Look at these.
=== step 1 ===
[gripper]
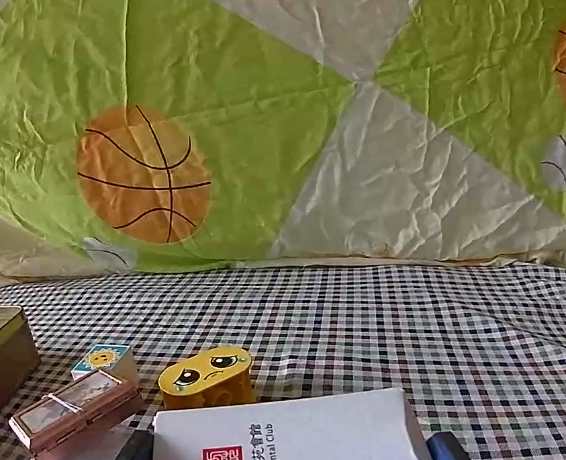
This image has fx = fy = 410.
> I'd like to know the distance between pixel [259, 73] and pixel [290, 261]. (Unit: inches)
8.3 inches.
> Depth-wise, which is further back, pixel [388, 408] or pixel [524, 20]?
Pixel [524, 20].
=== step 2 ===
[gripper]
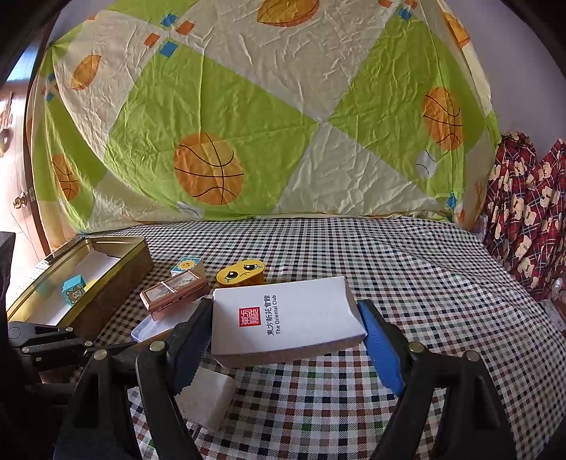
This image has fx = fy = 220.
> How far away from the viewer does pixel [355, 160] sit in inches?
15.9 inches.
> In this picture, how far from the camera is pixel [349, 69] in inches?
12.6 inches.
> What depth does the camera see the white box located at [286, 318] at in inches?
4.0 inches.
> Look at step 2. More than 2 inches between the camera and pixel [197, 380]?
Yes.
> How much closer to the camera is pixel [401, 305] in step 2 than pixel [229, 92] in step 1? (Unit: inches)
7.2 inches.
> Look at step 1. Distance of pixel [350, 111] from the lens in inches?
16.3 inches.
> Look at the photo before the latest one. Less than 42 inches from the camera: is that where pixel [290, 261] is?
Yes.
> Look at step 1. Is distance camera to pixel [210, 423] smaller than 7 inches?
Yes.
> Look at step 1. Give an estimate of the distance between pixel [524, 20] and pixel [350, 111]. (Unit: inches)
9.8 inches.
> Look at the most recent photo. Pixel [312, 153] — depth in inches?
15.8 inches.
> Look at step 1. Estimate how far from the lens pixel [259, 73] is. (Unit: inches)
16.0 inches.
